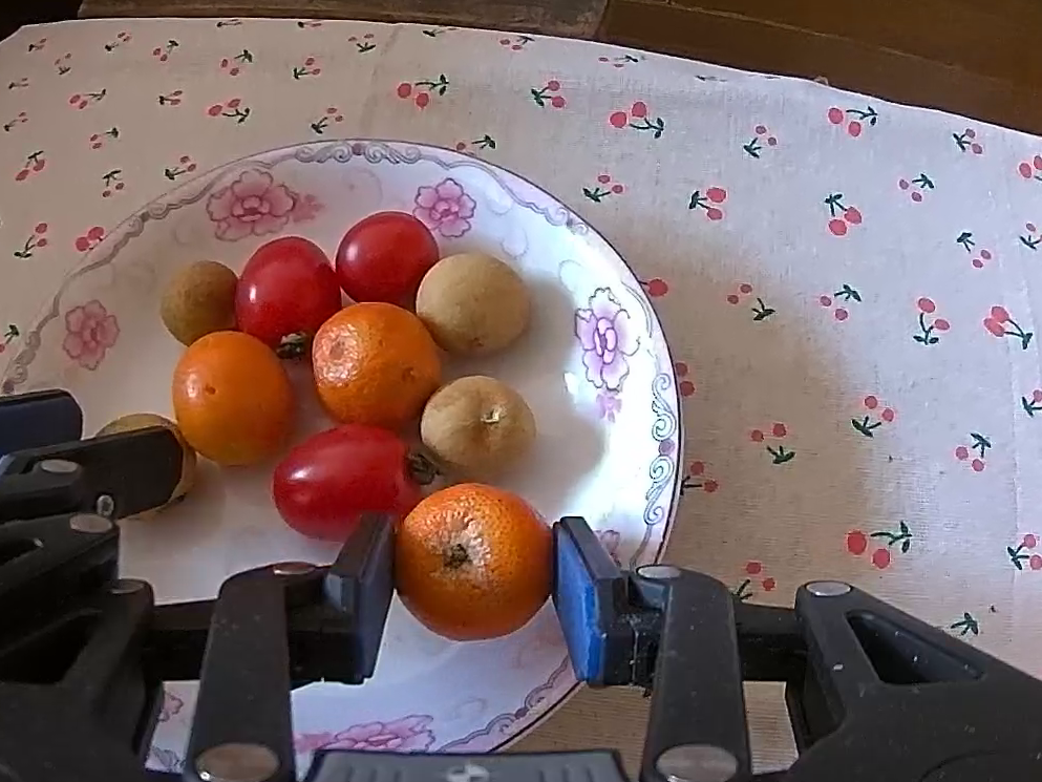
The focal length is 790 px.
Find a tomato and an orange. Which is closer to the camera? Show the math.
Tomato: pixel (385, 254), depth ≈ 21.5 cm
Orange: pixel (472, 552), depth ≈ 13.6 cm
Compare the depths: 13.6 < 21.5
Closer to the camera: orange
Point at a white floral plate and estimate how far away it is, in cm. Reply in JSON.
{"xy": [595, 373], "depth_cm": 20.4}
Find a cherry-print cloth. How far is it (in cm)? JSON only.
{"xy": [944, 344], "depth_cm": 21.2}
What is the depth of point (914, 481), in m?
0.193
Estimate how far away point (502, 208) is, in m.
0.223
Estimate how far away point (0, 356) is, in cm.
24.7
